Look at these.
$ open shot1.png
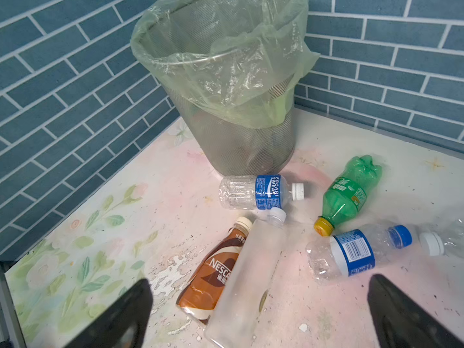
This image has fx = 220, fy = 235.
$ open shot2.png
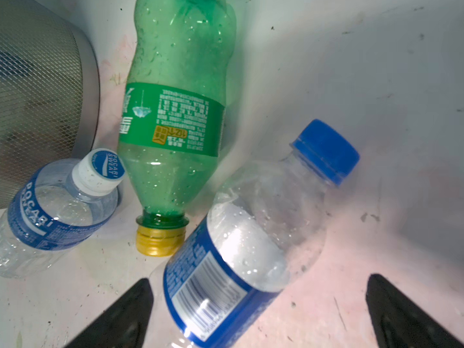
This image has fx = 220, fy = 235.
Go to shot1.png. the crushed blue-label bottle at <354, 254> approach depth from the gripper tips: 164 mm
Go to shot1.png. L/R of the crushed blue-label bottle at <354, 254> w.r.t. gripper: right
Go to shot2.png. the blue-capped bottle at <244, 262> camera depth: 97 mm
